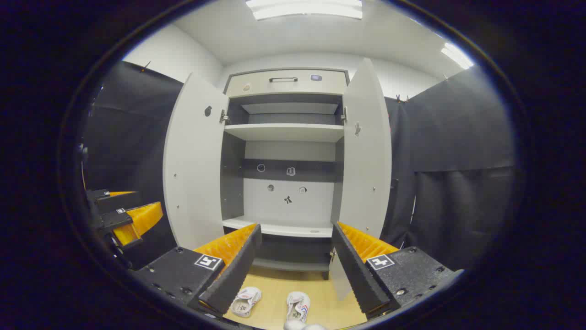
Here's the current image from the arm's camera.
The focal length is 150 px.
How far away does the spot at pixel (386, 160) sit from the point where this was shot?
23.2 centimeters.
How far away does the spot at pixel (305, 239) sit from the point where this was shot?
73.8 centimeters.
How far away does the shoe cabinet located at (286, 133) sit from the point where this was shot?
61.7 centimeters.
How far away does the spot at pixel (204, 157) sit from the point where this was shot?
42.2 centimeters.
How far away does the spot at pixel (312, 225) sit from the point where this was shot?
66.7 centimeters.
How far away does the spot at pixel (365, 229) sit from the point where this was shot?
27.6 centimeters.
